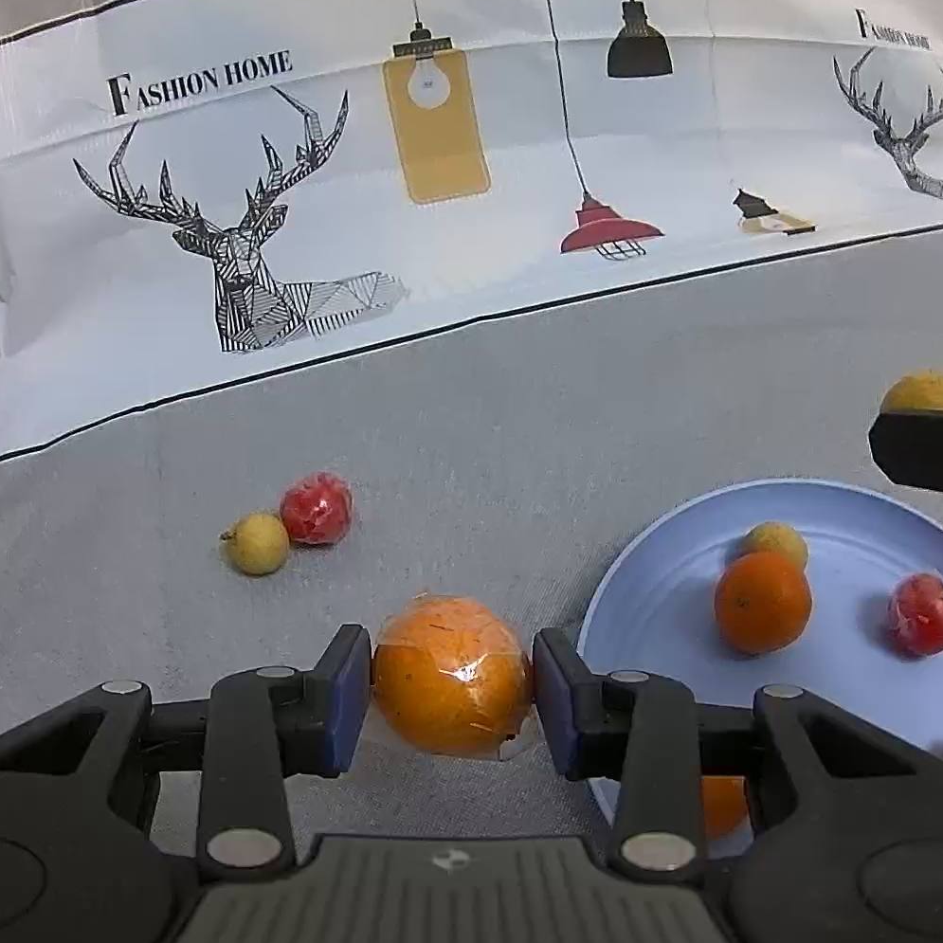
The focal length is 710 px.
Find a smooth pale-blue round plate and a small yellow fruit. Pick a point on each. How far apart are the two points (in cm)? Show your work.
Smooth pale-blue round plate: at (667, 561), depth ≈ 27.5 cm
Small yellow fruit: at (257, 544), depth ≈ 28.8 cm
Gap across the image ≈ 16.9 cm
Depth gap = 28.8 - 27.5 = 1.3 cm
Total distance = sqrt(gap across the image^2 + depth gap^2) = sqrt(16.9^2 + 1.3^2) = 16.9 cm
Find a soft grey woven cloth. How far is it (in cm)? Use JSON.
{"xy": [193, 428], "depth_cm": 36.8}
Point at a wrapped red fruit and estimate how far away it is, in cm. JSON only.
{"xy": [923, 615], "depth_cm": 23.0}
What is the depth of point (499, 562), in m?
0.300
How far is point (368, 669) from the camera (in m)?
0.138
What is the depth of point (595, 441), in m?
0.344
